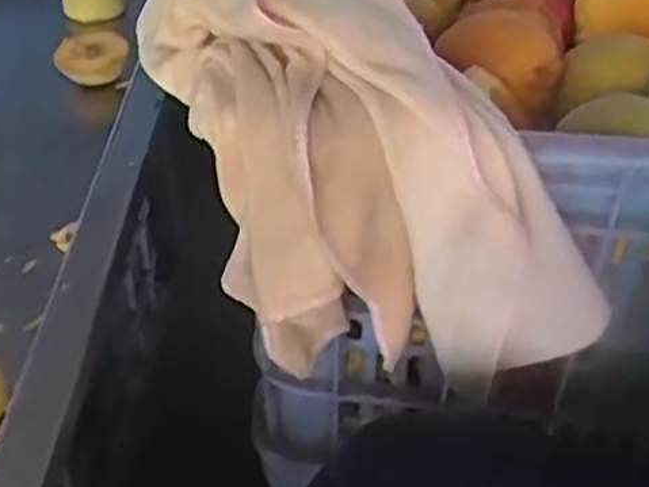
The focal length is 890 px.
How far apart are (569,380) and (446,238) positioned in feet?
0.53

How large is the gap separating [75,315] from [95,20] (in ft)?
1.30

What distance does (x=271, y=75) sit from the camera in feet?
1.30

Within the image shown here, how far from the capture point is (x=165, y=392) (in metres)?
0.94

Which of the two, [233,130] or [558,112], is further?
[558,112]

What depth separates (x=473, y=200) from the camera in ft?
1.20

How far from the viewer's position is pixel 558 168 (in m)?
0.39

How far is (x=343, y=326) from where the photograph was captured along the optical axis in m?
0.46

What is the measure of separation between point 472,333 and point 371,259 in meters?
0.07

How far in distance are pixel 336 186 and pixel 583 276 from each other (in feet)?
0.37

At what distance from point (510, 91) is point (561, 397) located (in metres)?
0.17

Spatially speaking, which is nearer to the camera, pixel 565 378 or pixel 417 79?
pixel 417 79

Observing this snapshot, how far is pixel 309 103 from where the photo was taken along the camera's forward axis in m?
0.39

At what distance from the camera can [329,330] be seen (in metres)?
0.46

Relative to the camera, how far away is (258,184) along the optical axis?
15.44 inches

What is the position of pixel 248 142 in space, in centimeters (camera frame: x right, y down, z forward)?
(-3.3, -4.4, 38.6)

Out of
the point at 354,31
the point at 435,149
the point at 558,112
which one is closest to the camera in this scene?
the point at 435,149

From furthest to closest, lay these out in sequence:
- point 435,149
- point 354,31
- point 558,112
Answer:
point 558,112 > point 354,31 > point 435,149

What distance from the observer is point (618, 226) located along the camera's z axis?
40.7cm

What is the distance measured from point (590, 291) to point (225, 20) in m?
0.21

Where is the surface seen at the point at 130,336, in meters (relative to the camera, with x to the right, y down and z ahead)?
(-0.204, 0.098, 0.924)

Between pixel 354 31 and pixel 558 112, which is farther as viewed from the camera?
pixel 558 112

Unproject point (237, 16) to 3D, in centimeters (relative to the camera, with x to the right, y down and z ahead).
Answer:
(-4.1, -10.7, 41.4)
